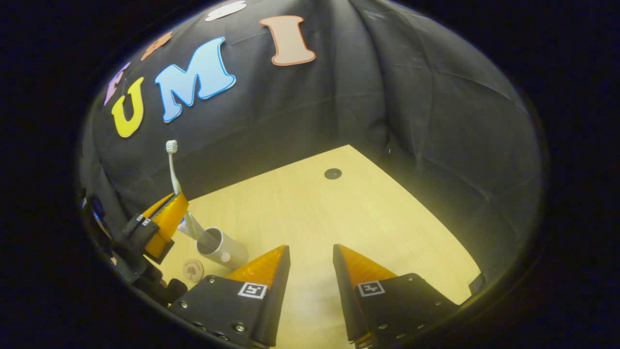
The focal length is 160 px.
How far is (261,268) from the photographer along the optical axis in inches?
3.76

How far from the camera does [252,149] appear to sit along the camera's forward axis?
1.670 ft

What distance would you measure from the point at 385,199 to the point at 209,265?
0.485m

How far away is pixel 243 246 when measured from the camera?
31.1 cm

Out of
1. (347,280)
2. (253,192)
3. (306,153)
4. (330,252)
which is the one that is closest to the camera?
(347,280)

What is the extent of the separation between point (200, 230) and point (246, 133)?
0.377 m

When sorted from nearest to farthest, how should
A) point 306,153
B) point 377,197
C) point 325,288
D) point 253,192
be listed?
1. point 325,288
2. point 377,197
3. point 253,192
4. point 306,153

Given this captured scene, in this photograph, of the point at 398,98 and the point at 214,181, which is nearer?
the point at 398,98

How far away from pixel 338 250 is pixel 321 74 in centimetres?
57.2

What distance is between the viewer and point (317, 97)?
1.560ft

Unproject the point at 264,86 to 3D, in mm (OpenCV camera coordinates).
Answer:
(-147, -335, 399)

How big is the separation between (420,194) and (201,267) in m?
0.721

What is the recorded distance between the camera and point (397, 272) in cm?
20.3

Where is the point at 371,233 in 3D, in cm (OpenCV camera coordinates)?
(12.7, 13.1, 28.7)

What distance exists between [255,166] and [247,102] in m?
0.263

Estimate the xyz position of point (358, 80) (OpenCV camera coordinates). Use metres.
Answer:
(0.175, -0.403, 0.440)

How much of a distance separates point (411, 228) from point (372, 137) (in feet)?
1.485

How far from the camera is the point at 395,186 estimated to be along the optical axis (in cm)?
37.2

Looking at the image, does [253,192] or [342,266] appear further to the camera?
[253,192]

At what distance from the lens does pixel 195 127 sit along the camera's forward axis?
0.396 m

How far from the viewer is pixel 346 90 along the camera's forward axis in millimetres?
473

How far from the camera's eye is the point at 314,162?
0.547m
